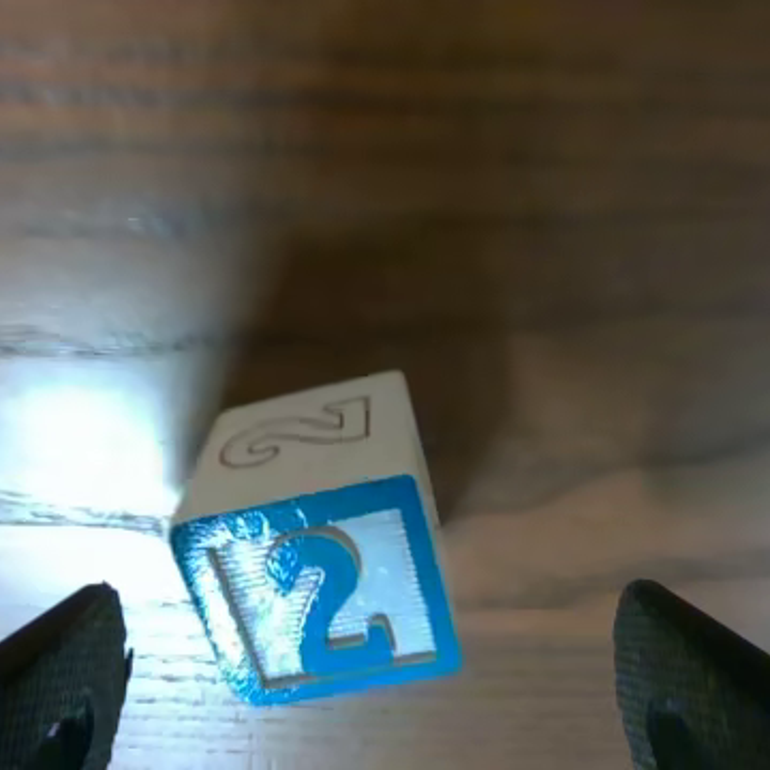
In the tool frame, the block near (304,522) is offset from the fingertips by 0.6cm to the left, 2.4cm up and 0.7cm back.
